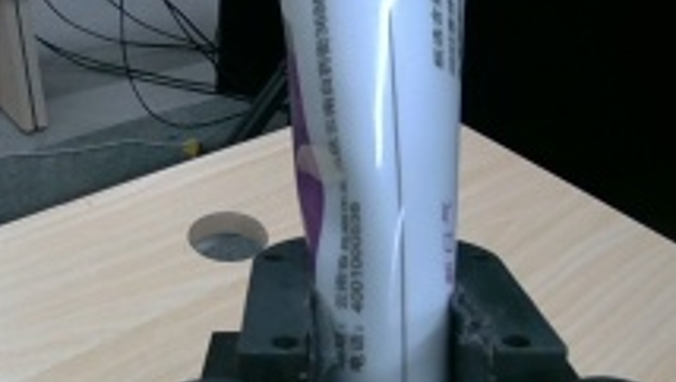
1. Find the depth of the tube at (380, 184). Answer in centimetres.
8.5 cm
2. Guess how far the surface at (409, 178) is from the lens. Answer in centimetres.
8.6 cm
3. 69 cm — is the surface at (4, 1) closer than that to the camera? Reply YES or NO.
NO
4. Relative to the camera, is the surface at (368, 320) farther off than the surface at (652, 209)? Reply YES or NO.
NO
5. The surface at (446, 187) — depth? Answer in centimetres.
8.9 cm
6. From this vantage point, how far off is the surface at (137, 42)? Answer in centimetres.
208.5 cm
7. I'd like the distance from the camera to the surface at (1, 11). Answer in centimetres.
153.0 cm
